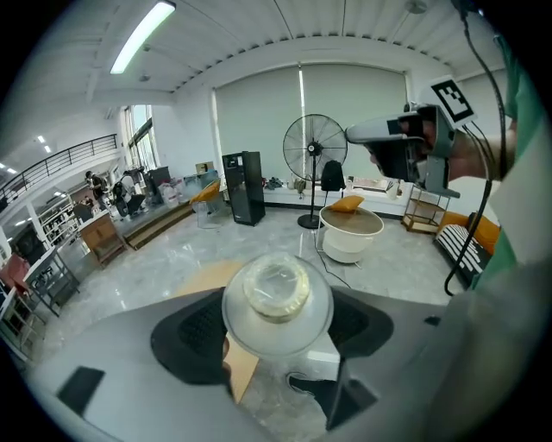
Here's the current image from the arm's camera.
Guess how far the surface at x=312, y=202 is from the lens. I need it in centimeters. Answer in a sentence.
The camera sees the surface at x=312, y=202 at a depth of 191.6 cm.
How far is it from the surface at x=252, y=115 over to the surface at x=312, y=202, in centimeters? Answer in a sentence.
The distance separating the surface at x=252, y=115 and the surface at x=312, y=202 is roughly 202.4 cm.
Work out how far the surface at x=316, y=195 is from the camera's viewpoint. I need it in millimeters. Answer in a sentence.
Along the camera's viewing axis, the surface at x=316, y=195 is 2281 mm out.
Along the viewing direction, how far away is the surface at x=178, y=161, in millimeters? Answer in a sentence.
Measured from the camera, the surface at x=178, y=161 is 2878 mm away.
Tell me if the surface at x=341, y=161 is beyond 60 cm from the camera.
Yes.
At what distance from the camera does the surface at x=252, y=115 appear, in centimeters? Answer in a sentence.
The depth of the surface at x=252, y=115 is 207.6 cm.
